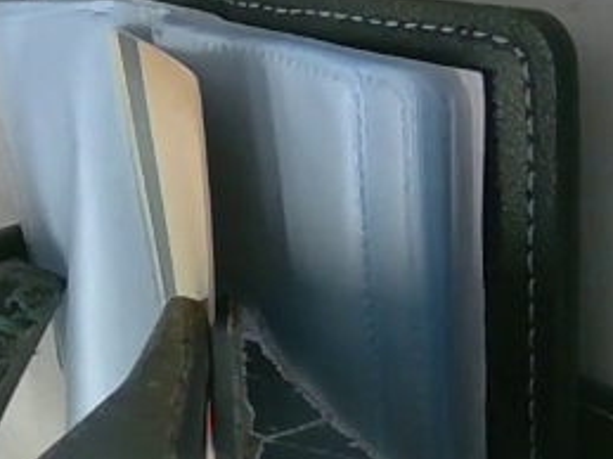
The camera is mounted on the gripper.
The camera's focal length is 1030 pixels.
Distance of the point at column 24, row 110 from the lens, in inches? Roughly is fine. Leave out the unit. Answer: 8
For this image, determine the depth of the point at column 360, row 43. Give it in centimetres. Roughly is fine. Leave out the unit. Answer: 12
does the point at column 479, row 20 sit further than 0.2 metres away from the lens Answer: No.
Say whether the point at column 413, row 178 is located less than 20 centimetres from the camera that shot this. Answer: Yes.
